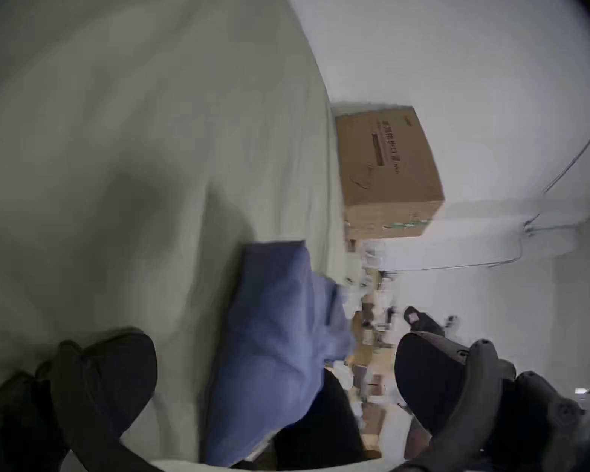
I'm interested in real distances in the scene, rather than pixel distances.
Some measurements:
Operator: distance between pixel x=154, y=139 and pixel x=418, y=327?
Robot: About 47.8 centimetres.
Operator: hey which is further back, pixel x=363, y=112 or pixel x=401, y=279
Robot: Farther: pixel x=401, y=279
Operator: Along the viewing direction, how far away is pixel x=154, y=139?
Robot: 7.3 centimetres or so.
